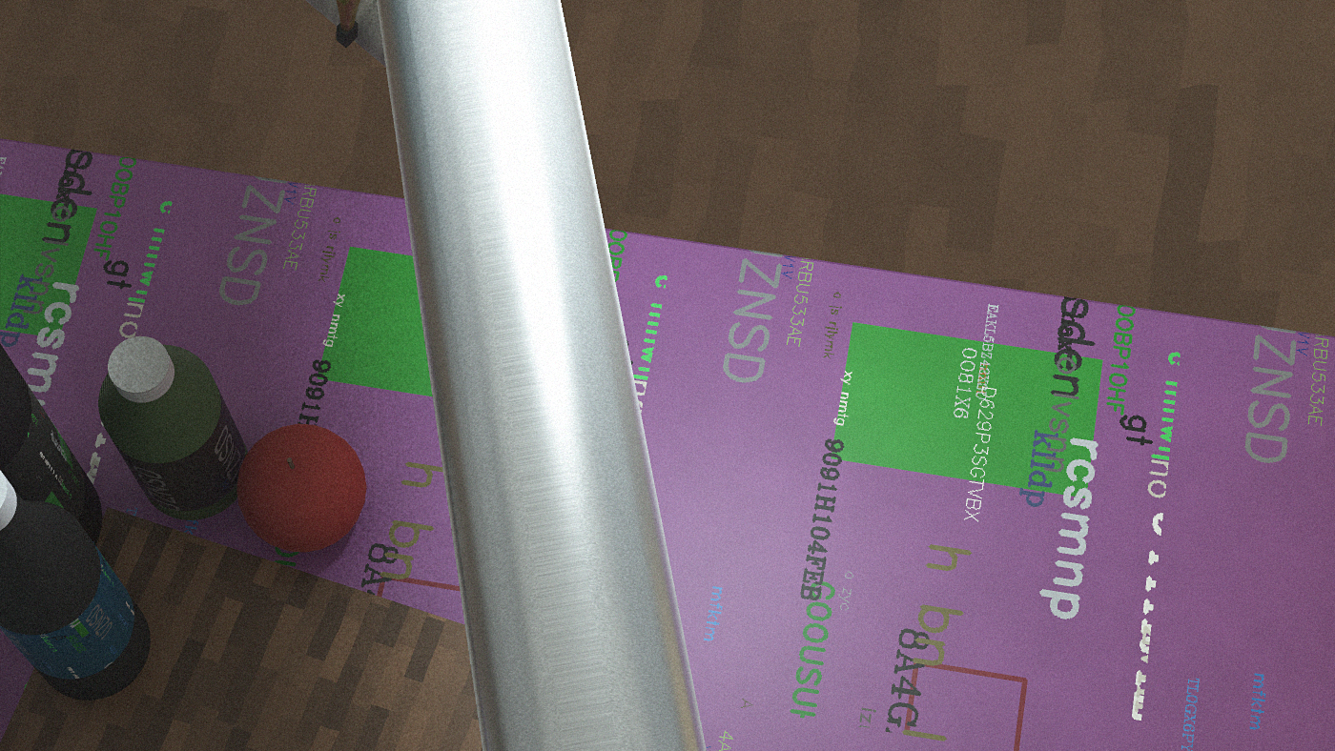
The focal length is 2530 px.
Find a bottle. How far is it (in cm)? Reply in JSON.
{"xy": [172, 428], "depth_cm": 125.8}
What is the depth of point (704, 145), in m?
2.261
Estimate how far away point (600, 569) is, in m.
0.825
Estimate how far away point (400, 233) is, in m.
1.419
